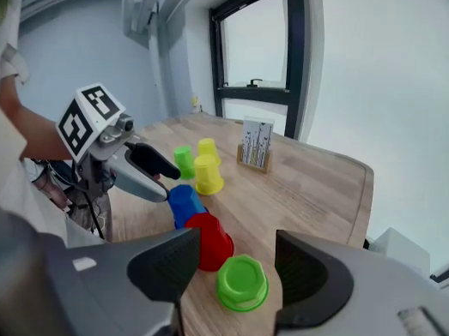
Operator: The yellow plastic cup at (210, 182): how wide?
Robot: 54 millimetres
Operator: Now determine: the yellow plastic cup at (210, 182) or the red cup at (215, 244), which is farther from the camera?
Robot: the yellow plastic cup
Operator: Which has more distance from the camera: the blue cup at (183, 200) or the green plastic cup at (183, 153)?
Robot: the green plastic cup
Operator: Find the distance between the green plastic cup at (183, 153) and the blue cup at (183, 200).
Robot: 170 millimetres
